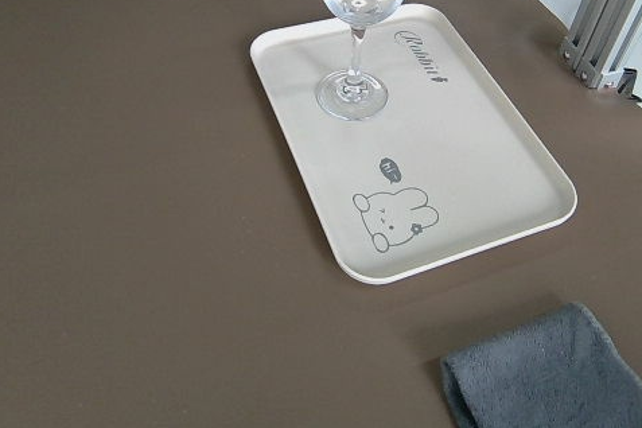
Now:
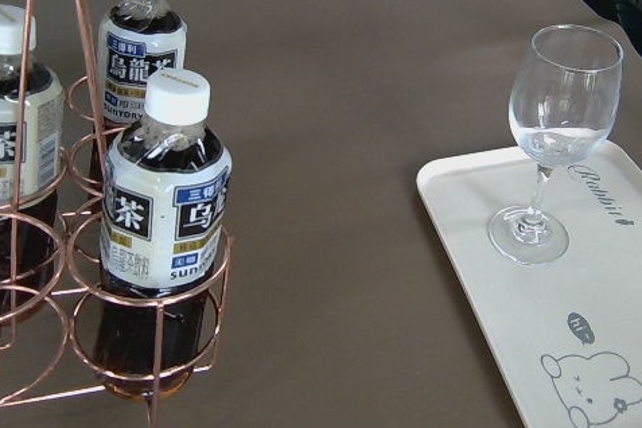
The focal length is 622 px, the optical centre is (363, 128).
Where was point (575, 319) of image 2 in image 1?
[386, 163]
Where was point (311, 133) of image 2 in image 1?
[147, 10]
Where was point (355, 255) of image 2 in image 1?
[189, 121]
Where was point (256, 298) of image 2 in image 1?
[89, 165]
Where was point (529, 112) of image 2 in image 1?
out of view
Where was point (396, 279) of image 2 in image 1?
[227, 140]
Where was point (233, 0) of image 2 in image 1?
out of view
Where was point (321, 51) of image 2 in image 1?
out of view
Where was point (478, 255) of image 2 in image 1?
[305, 115]
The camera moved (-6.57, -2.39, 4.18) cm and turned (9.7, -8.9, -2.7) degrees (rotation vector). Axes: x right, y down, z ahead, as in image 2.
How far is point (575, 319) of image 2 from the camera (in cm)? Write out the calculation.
Match in image 1: (386, 163)
Lens distortion: small
With the camera's turn undone = (386, 163) rotated by (-9.7, 8.9, 2.7) degrees = (482, 276)
Shift in x = 482 - 575 = -93 px
Pixels from centre = 482 - 363 = 119 px
Depth = (focal length × move right - pixels from centre × move ahead) / shift = (622 × (-6.57) - 119 × 4.18) / (-93) = (-4086.54 - 497.42) / (-93) = -4583.96 / (-93) = 49.3 cm
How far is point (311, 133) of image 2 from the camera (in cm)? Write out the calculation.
Match in image 1: (147, 10)
Lens distortion: small
With the camera's turn undone = (147, 10) rotated by (-9.7, 8.9, 2.7) degrees = (257, 112)
Shift in x = 257 - 311 = -54 px
Pixels from centre = 257 - 363 = -106 px
Depth = (focal length × move right - pixels from centre × move ahead) / shift = (622 × (-6.57) - (-106) × 4.18) / (-54) = (-4086.54 - (-443.08)) / (-54) = -3643.46 / (-54) = 67.5 cm
